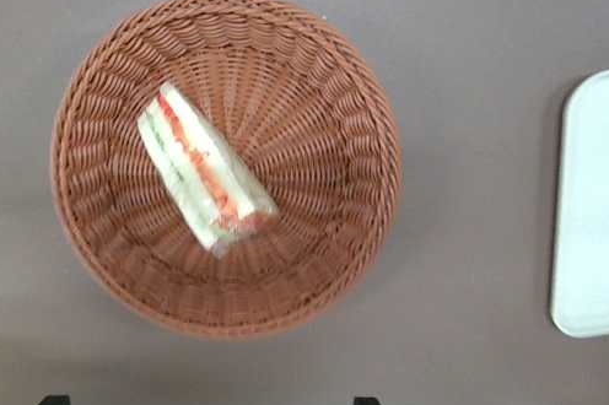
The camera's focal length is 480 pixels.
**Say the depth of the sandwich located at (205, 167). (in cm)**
35.0 cm

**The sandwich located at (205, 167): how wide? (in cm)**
5.8 cm

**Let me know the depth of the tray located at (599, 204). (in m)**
0.461 m

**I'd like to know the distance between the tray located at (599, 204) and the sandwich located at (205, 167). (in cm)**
38.9 cm

